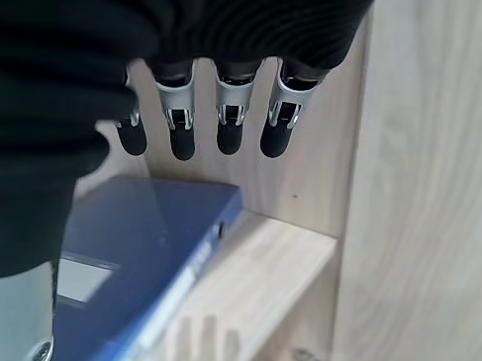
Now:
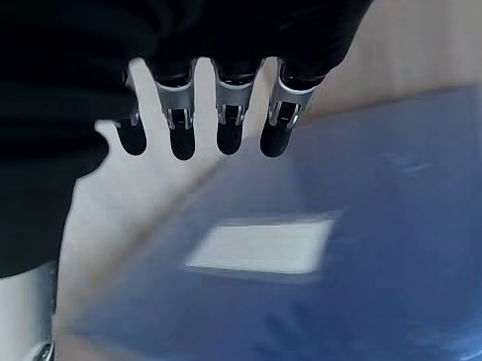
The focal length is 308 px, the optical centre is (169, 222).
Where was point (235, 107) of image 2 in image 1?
on the gripper
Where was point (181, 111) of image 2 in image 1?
on the gripper
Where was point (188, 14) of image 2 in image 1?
on the gripper
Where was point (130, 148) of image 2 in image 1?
on the gripper
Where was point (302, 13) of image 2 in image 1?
on the gripper
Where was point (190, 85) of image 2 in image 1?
on the gripper
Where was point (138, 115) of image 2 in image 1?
on the gripper
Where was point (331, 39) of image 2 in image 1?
on the gripper
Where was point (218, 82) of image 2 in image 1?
on the gripper
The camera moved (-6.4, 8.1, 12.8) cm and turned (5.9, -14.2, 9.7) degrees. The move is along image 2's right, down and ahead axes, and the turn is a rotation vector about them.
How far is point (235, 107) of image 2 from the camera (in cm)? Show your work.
Same point in image 1: it moves with the camera, so can't triangulate
Depth by eye ≈ 15.7 cm
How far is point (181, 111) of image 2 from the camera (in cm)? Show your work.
Same point in image 1: it moves with the camera, so can't triangulate
Depth by eye ≈ 15.8 cm
